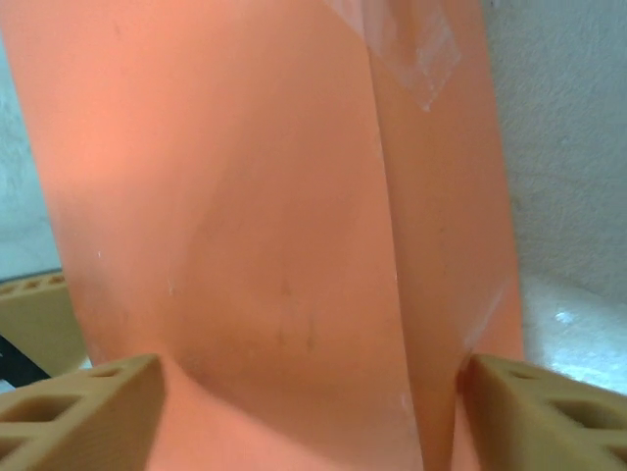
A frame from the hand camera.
the paper located at (274, 245) range from camera - 0.076 meters
line length the paper located at (274, 245) to the spot at pixel (327, 109) - 0.028 meters
nearest to cam (the spot at pixel (453, 312)|the spot at pixel (533, 76)) - The spot at pixel (453, 312)
the spot at pixel (463, 308) distance from lens - 0.081 meters
distance camera to the spot at pixel (327, 109) - 0.066 meters
